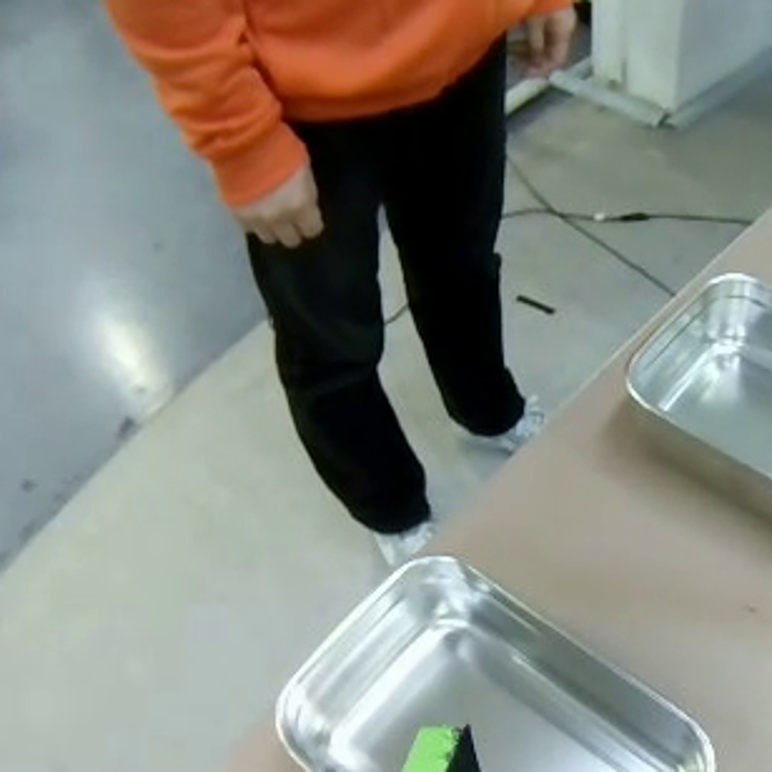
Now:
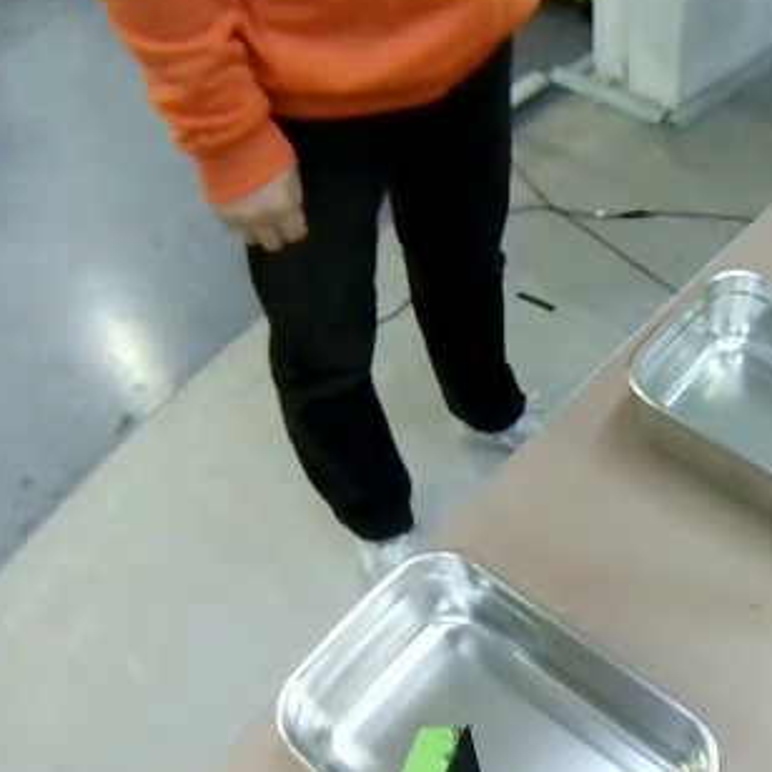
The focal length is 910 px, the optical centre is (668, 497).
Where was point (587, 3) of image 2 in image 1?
[586, 5]
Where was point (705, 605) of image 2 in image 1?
[702, 608]
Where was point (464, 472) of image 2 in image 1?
[464, 474]
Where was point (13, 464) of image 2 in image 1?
[14, 467]
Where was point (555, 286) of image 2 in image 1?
[554, 289]
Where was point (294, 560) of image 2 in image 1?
[294, 562]
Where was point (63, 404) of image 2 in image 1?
[64, 407]
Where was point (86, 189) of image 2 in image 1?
[86, 192]
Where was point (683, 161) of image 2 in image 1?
[682, 163]
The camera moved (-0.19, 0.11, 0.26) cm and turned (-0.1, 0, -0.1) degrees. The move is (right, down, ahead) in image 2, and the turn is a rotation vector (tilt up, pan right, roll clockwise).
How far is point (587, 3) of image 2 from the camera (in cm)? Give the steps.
Match in image 1: (586, 5)
Lens distortion: too large to triangulate
Depth ≈ 264.0 cm
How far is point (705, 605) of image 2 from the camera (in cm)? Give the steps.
Match in image 1: (702, 608)
Lens distortion: small
With the camera's turn undone = (702, 608) rotated by (0.1, 0, 0.1) degrees = (702, 606)
Parallax in x = 702 - 705 = -3 px, too small to triangulate
Depth ≈ 49.4 cm
